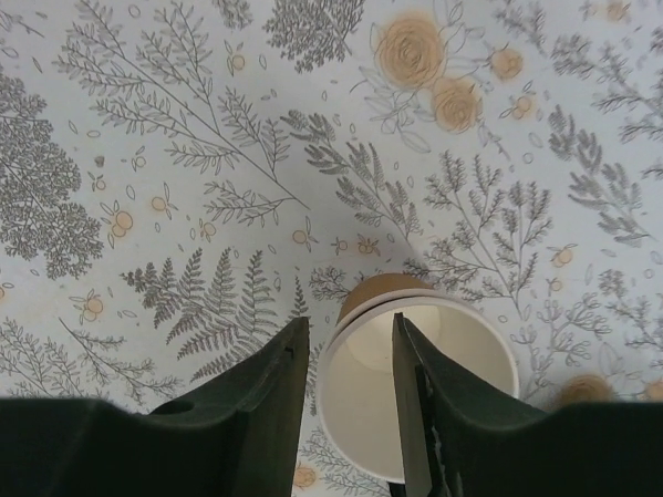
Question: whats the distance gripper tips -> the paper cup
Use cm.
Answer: 10.4 centimetres

